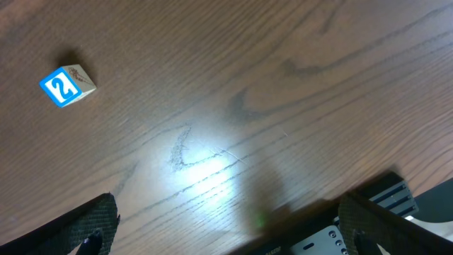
Estimate the straight-line distance from the gripper tips to the block.
a: 14.1 centimeters
b: 20.6 centimeters
b
